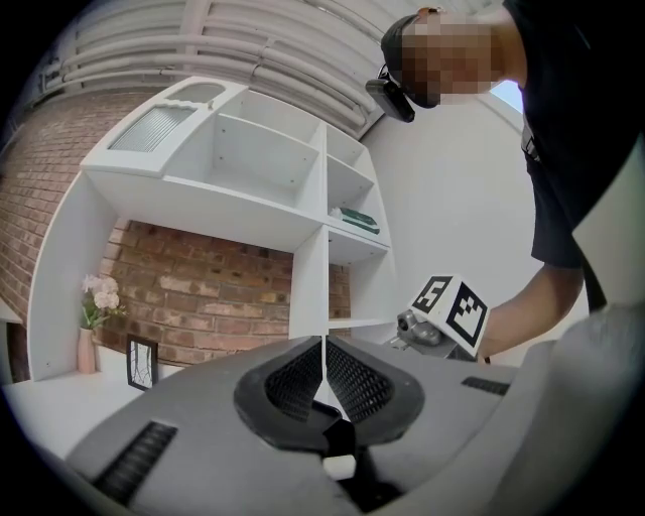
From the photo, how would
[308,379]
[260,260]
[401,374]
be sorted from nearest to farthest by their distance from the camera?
[401,374] < [308,379] < [260,260]

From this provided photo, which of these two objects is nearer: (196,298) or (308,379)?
(308,379)

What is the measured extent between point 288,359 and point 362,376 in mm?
39

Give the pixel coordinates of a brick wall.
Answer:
[203,293]

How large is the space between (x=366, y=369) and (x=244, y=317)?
1.626 feet

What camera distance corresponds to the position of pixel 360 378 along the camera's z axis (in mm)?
66

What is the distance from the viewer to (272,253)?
1.873 feet

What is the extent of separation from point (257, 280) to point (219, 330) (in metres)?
0.206

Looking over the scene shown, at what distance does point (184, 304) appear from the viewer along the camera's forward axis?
0.359 meters

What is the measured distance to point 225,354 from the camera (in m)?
0.376

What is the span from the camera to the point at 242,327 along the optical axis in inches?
17.06

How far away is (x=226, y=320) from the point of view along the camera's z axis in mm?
414

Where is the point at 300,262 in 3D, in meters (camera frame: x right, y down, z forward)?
(-0.085, 0.011, 0.533)

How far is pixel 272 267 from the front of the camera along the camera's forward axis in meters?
0.553

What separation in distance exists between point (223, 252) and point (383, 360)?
563mm

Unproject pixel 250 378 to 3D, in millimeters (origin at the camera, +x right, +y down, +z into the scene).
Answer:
(-30, 48, 49)

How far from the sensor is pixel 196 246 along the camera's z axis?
0.425 m

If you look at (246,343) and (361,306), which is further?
(361,306)
